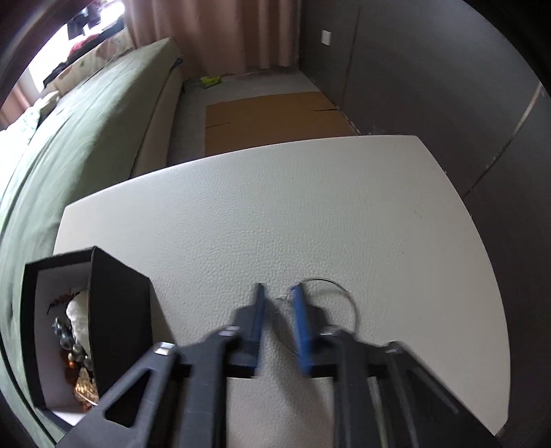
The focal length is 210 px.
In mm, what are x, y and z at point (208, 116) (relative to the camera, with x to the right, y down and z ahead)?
(-363, -621, 932)

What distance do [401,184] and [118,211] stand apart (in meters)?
0.259

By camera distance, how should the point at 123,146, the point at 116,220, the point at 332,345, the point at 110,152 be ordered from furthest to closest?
1. the point at 123,146
2. the point at 110,152
3. the point at 116,220
4. the point at 332,345

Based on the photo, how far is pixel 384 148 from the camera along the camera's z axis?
0.595 feet

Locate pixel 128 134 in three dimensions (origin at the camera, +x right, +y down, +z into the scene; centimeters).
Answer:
(-36.1, -24.5, 37.4)

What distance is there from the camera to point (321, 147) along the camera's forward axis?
18.1 cm

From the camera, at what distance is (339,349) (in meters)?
0.069

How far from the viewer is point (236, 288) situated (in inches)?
5.07

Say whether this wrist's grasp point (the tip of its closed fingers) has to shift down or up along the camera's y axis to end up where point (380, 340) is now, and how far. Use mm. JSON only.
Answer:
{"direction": "down", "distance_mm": 29}

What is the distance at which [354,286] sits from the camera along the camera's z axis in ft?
0.419

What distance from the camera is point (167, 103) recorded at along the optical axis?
2.264ft

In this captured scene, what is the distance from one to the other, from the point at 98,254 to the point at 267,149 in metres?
0.158

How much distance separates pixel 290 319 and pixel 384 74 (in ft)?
2.753

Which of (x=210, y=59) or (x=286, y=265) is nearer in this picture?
(x=286, y=265)

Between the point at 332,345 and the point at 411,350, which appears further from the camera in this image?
the point at 411,350

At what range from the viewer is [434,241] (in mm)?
138

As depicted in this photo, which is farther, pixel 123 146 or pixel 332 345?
pixel 123 146

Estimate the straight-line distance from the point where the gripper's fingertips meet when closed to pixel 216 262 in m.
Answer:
0.047

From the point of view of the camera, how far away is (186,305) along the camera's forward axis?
123mm

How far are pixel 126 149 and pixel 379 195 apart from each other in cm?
50.6

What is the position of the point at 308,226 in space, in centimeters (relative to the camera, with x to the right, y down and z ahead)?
(2.1, -0.7, 14.7)

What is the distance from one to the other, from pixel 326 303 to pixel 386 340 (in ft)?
0.157

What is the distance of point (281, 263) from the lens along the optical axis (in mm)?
136

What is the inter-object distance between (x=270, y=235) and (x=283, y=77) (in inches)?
56.79

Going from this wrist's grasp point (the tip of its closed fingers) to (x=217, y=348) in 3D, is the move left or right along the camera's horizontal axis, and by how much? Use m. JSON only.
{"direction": "left", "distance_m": 0.024}

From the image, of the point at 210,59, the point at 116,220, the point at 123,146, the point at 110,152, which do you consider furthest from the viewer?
the point at 210,59

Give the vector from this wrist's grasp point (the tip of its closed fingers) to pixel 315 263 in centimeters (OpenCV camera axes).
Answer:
(2.3, -1.9, 0.6)
